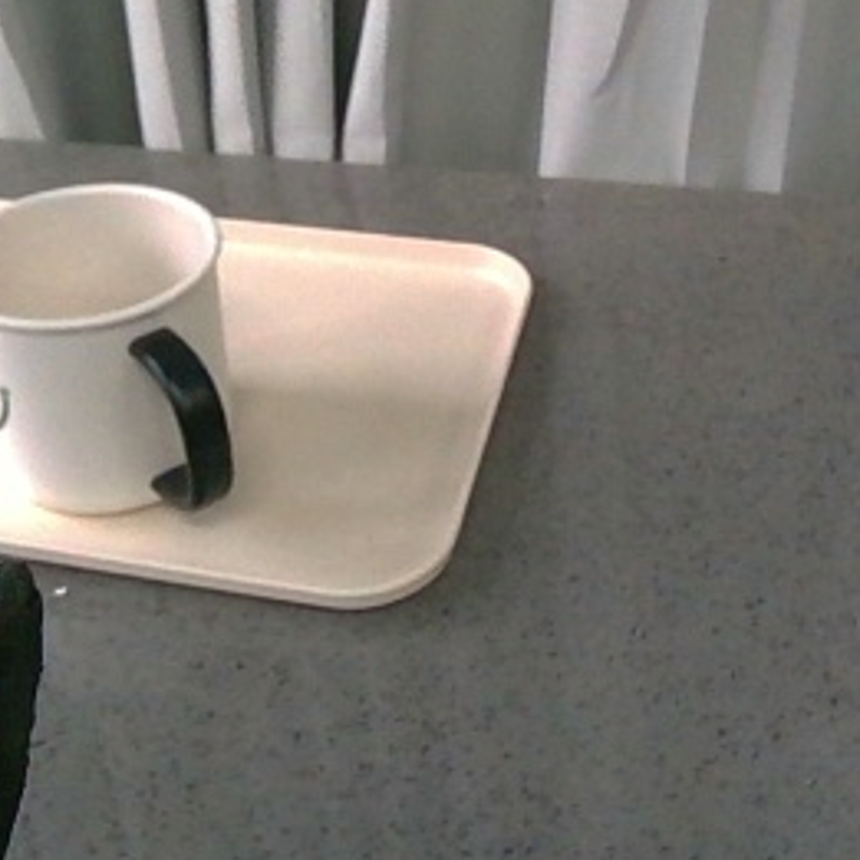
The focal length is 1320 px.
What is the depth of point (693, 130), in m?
0.652
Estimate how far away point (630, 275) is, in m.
0.610
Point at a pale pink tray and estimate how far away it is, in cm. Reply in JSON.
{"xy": [370, 344], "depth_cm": 56.0}
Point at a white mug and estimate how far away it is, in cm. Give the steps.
Location: (87, 288)
Edges: (75, 189), (94, 512)
Size in pixels = √((94 − 75)² + (512 − 189)²) = 324 px
True size ≈ 12.0 cm
Distance = focal length × true size ÷ size in pixels = 1320 × 12.0 ÷ 324 = 48.9 cm
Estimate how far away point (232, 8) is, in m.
0.663
